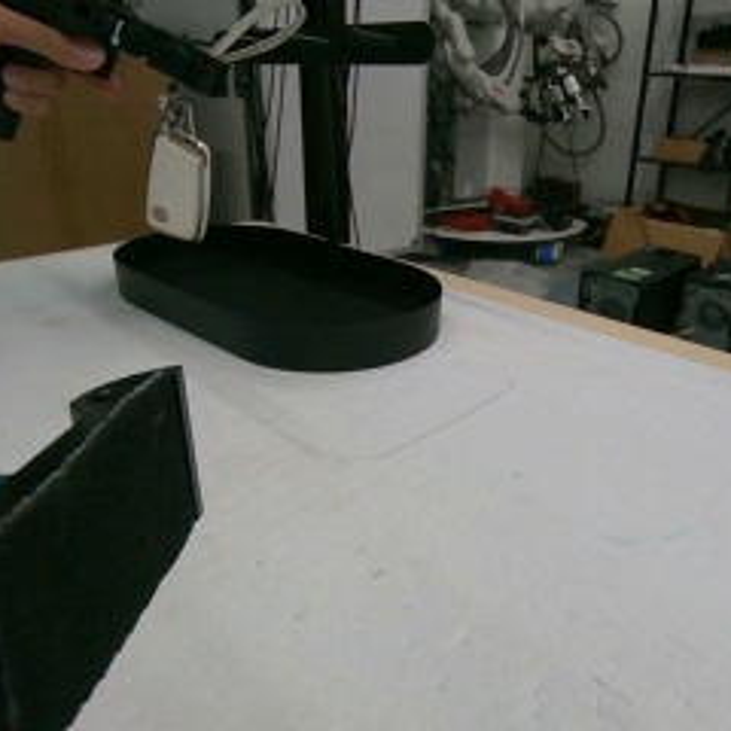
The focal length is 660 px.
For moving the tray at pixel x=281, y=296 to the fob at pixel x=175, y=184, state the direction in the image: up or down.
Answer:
up
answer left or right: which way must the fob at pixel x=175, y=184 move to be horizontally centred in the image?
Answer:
right
